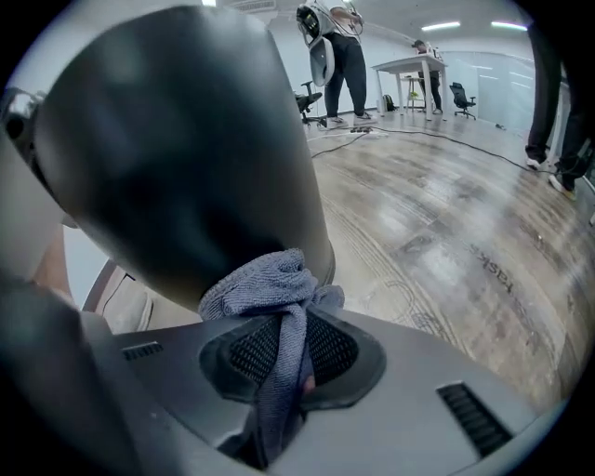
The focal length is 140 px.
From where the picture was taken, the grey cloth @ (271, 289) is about 3.8 inches away.
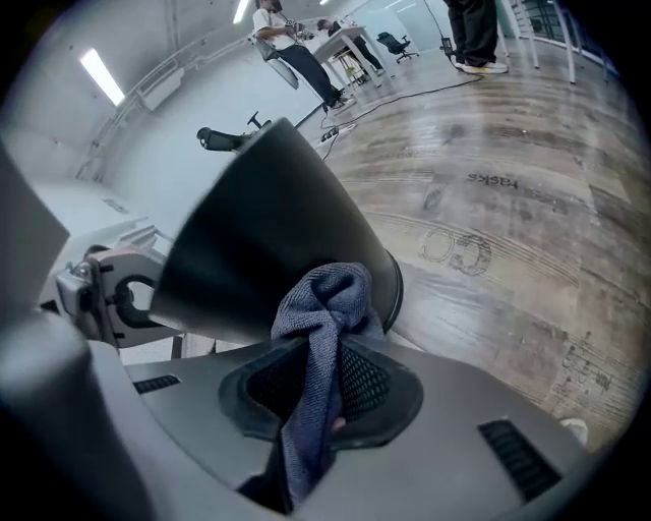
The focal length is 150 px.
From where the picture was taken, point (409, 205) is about 11.3 inches away.
